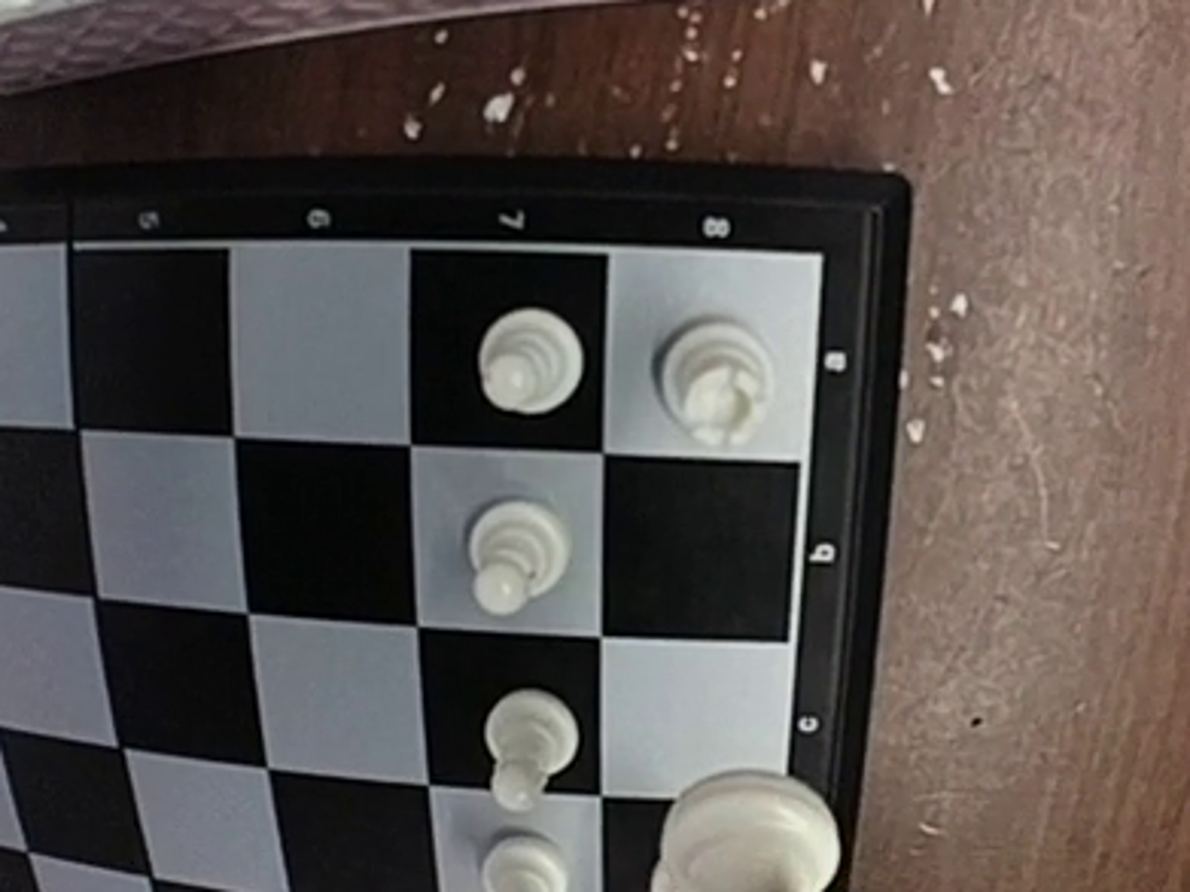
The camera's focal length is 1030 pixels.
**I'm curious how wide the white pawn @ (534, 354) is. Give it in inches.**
0.6 inches

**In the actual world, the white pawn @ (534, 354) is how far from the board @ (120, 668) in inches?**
4.0 inches

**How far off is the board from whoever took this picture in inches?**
6.5 inches

